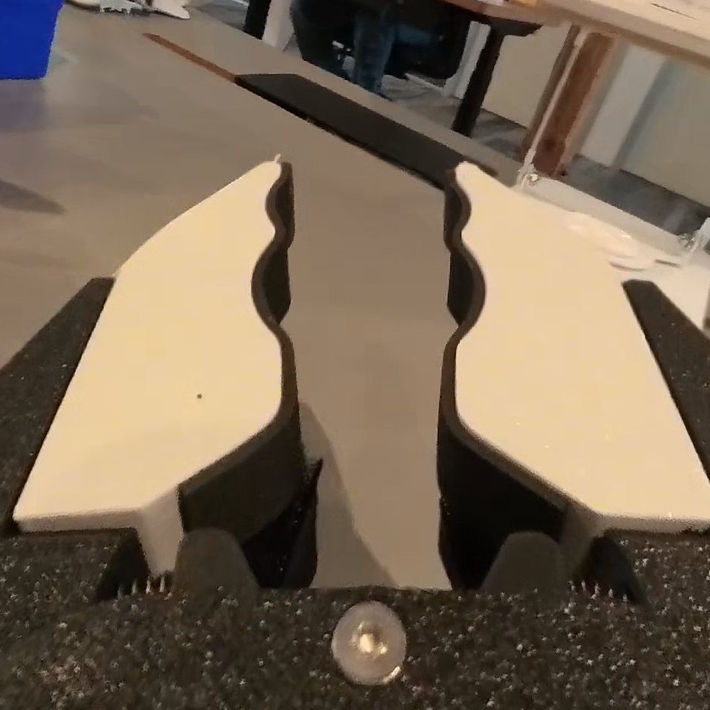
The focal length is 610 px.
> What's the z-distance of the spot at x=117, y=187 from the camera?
Roughly 322 millimetres.
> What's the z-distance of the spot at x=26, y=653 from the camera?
Roughly 55 millimetres.
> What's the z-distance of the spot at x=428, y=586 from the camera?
Roughly 198 millimetres.
